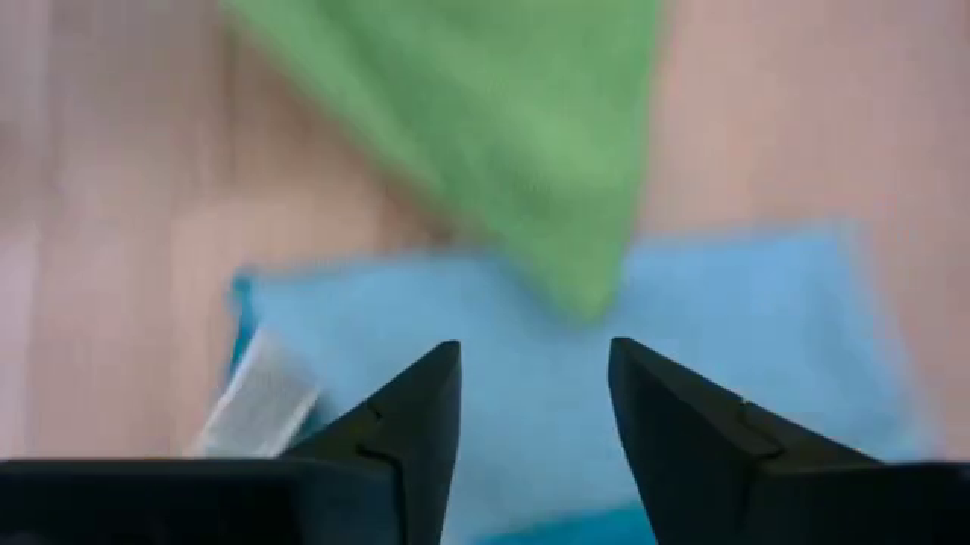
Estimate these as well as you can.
**Question:** Which side of centre, right or left, is the only one the part of the light blue towel at column 749, row 303 is absent from?
**Answer:** Left.

**Question:** If the light blue towel at column 749, row 303 were dragged vertically to the bottom of the photo, would the bottom-right quarter contain it?
**Answer:** Yes.

